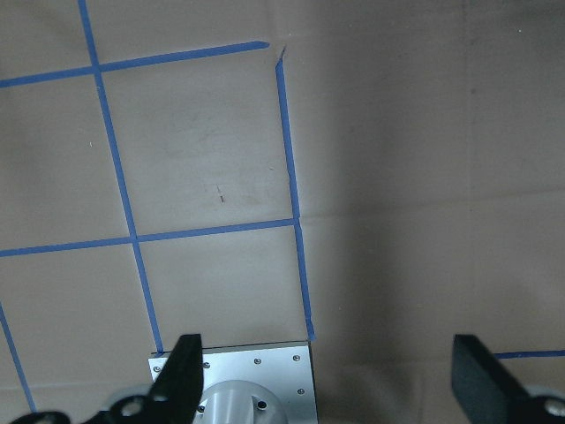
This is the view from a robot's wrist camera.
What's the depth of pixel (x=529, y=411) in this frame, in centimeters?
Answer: Approximately 10.2 centimeters
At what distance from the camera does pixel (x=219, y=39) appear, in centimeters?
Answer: Approximately 51.6 centimeters
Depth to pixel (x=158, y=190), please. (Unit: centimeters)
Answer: Approximately 57.1 centimeters
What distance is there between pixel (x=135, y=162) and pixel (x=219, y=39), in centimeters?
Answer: Approximately 19.8 centimeters
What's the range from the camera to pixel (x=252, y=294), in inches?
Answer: Approximately 23.8 inches
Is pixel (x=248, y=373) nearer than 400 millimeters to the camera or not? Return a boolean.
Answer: False
